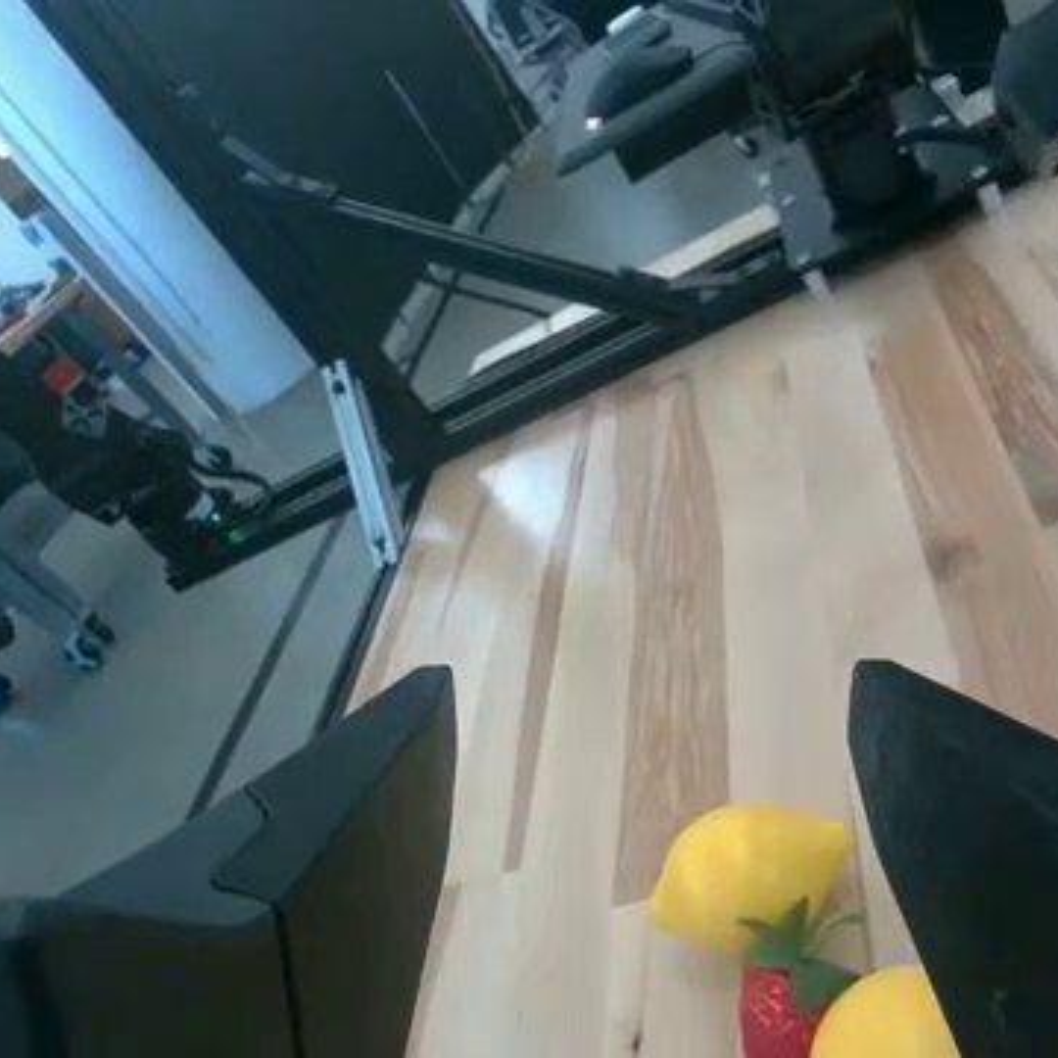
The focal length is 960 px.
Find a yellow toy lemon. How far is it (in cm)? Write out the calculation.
Position in the image: (759, 853)
Opposite edges: (670, 850), (824, 901)
Apparent span = √((824 − 670)² + (901 − 850)²) = 162 px
Real span ≈ 4.7 cm
Depth = focal length × real span / apparent span = 960 × 4.7 / 162 = 27.9 cm
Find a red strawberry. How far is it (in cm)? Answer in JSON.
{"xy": [792, 983], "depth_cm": 25.2}
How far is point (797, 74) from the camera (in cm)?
52.9
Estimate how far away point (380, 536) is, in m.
0.65
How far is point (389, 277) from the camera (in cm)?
67.4
